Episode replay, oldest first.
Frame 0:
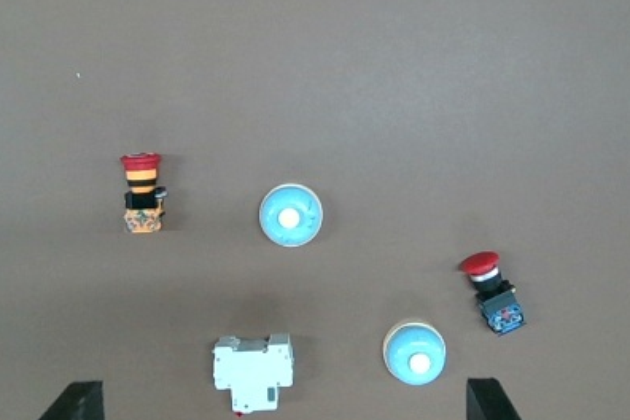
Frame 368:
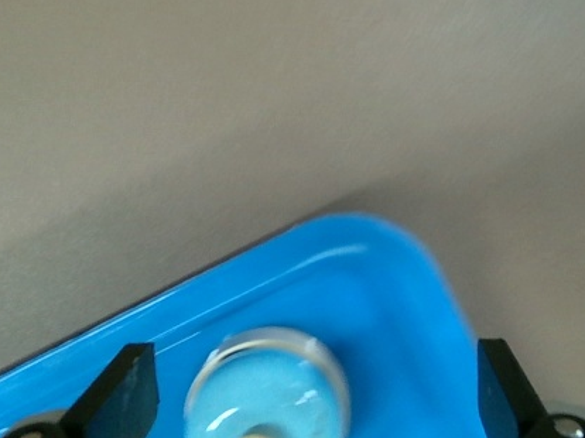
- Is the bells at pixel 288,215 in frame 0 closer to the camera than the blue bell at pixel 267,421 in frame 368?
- No
